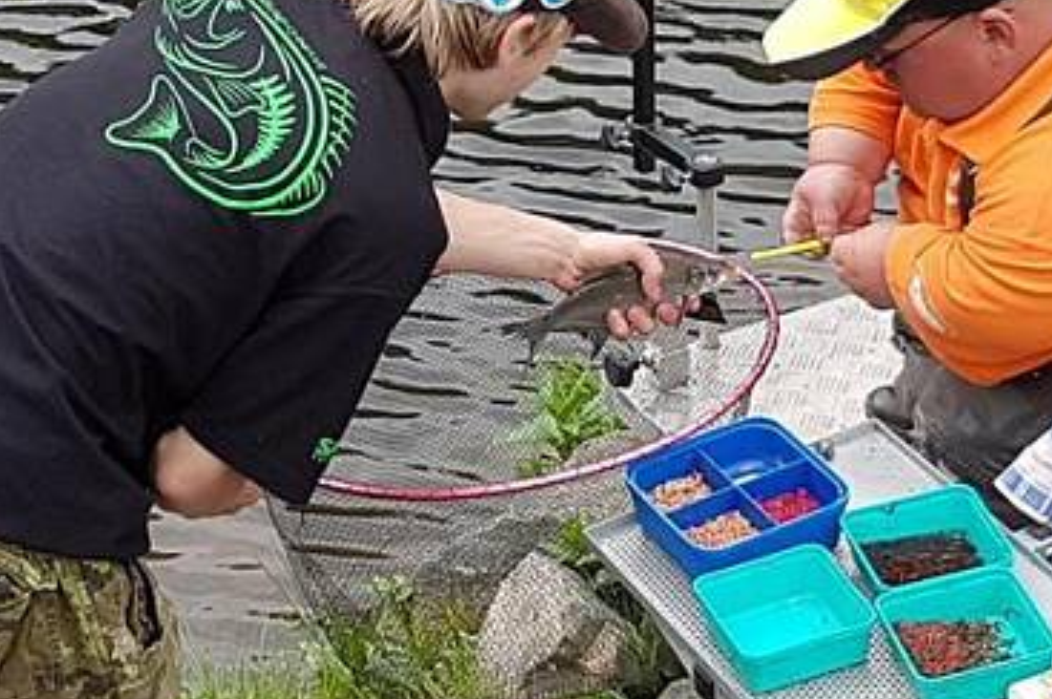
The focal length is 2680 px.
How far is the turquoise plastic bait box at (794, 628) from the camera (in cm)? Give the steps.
Opposite edges: (714, 641), (863, 595)
Physical span ≈ 23.6 cm
Span in pixels = √((863 - 714)² + (641 - 595)²) = 156 px
Distance from the camera = focal length × physical span / span in pixels = 2680 × 23.6 / 156 = 405.4 cm
